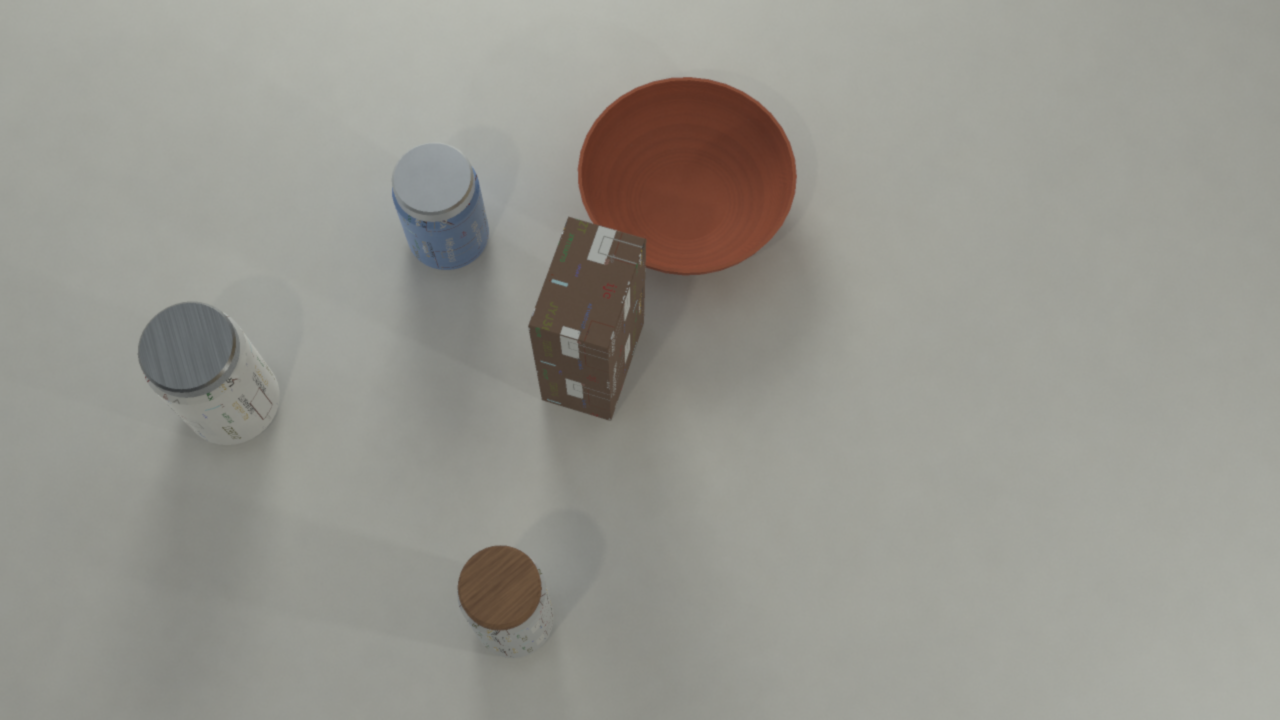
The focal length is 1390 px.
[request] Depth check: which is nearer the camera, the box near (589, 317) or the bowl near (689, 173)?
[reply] The box is in front.
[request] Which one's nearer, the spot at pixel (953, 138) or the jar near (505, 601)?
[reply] the jar near (505, 601)
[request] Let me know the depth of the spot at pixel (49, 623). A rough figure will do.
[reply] I'd say 104 cm.
